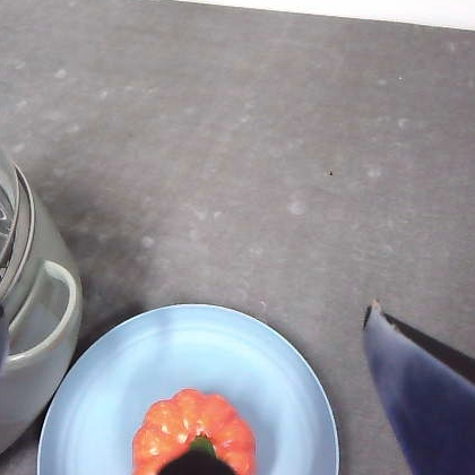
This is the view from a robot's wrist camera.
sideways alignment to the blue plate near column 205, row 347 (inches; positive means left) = -0.6
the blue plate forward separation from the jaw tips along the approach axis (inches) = 8.7
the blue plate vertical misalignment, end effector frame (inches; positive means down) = +6.5
